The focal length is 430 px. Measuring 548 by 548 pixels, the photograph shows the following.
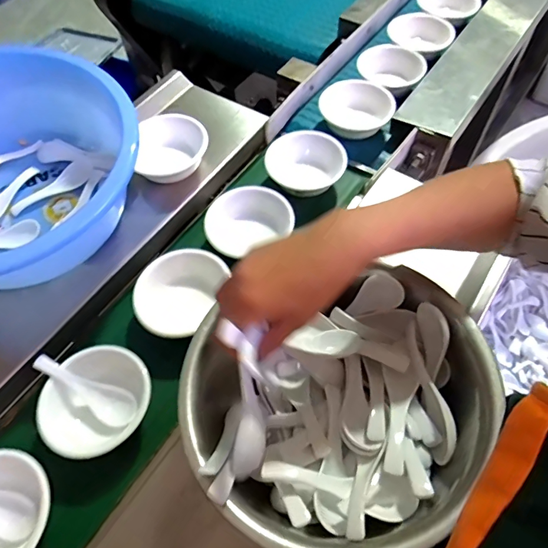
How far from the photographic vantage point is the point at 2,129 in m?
0.59

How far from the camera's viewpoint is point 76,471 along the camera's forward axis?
1.417 feet

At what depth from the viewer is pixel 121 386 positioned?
0.47 m

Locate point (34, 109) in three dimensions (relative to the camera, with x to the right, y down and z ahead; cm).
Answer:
(-32.5, -22.4, 58.5)

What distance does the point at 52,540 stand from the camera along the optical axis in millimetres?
414

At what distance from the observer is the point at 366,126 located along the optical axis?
644mm

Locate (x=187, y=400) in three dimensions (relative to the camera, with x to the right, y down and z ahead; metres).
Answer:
(-0.070, 0.103, 0.351)

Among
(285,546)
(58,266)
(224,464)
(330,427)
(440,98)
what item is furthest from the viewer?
(440,98)

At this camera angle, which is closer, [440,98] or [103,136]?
[103,136]

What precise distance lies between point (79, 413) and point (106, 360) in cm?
6.4

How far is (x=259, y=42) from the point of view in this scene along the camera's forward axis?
0.85m

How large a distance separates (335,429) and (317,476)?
0.04 m

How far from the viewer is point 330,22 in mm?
866

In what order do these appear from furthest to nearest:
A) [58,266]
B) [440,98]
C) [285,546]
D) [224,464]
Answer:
[440,98] → [58,266] → [224,464] → [285,546]

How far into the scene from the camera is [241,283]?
30.9cm

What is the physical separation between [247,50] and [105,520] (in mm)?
826

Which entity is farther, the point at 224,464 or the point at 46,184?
the point at 46,184

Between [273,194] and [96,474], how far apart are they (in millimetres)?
381

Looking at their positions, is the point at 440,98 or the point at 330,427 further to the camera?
the point at 440,98

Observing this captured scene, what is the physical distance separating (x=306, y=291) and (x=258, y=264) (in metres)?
0.04

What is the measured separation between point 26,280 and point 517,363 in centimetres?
110.5

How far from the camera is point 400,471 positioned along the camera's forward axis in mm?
328

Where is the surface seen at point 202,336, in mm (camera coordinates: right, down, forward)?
(-64, 56, 382)
